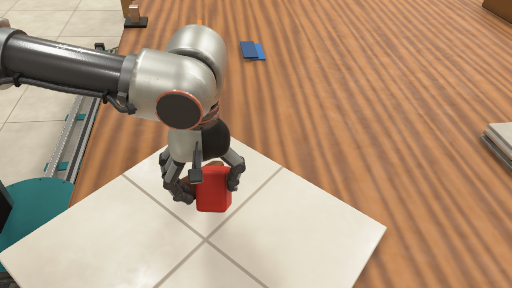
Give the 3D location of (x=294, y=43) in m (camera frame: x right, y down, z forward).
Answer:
(0.157, -0.411, 1.396)

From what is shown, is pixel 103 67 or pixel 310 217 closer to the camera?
pixel 103 67

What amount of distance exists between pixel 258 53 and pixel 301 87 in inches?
10.04

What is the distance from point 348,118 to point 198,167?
2.285 feet

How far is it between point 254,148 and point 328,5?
1.160 m

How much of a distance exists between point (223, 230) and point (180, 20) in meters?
1.103

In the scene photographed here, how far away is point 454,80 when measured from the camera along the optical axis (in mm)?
1249

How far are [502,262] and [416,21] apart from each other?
1296 millimetres

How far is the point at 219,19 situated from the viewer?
1.530 meters

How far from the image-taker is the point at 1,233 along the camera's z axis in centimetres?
126.7

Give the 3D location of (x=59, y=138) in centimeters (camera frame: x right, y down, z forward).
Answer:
(-113.2, -3.2, 196.7)

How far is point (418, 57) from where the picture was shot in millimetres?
1369

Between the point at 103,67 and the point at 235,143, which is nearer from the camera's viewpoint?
the point at 103,67

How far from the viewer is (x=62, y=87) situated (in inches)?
13.55

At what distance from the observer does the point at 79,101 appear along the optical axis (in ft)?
7.343

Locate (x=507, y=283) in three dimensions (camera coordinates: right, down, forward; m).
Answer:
(0.492, 0.273, 0.668)

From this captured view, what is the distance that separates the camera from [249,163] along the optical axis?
85.3cm

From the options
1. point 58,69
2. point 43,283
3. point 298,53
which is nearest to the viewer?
point 58,69

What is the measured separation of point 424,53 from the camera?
4.590ft

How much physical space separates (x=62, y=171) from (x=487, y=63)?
2077 mm

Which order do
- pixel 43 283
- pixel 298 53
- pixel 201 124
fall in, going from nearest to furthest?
pixel 201 124
pixel 43 283
pixel 298 53

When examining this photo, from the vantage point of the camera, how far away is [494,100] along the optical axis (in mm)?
1163

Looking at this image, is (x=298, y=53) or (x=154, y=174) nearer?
(x=154, y=174)
